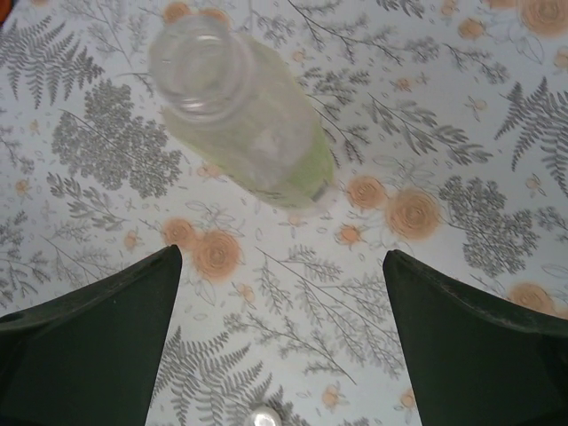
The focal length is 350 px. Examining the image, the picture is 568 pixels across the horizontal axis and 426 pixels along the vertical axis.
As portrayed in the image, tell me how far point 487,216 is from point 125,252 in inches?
12.63

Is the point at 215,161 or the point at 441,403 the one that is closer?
the point at 441,403

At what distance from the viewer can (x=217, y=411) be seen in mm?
301

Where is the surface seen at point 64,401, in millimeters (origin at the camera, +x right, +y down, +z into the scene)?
(-47, 40, 73)

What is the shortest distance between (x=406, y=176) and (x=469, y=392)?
0.226 meters

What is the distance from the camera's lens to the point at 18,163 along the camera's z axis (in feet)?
1.224

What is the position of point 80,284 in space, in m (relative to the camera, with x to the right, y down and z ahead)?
(-0.203, 0.072, 0.342)

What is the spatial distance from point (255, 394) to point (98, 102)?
32.3 cm

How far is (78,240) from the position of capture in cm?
34.7

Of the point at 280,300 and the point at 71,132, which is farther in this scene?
the point at 71,132

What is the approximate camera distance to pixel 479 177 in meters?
0.275

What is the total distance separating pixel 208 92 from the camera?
0.105 m

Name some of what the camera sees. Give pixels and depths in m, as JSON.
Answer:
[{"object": "uncapped pale yellow-green bottle", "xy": [266, 142], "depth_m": 0.128}]

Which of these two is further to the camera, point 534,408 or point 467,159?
point 467,159

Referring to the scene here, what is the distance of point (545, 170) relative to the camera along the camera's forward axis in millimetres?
266

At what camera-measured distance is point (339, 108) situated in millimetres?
305

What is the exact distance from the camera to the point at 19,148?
0.374 m

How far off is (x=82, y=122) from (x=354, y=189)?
0.288 m
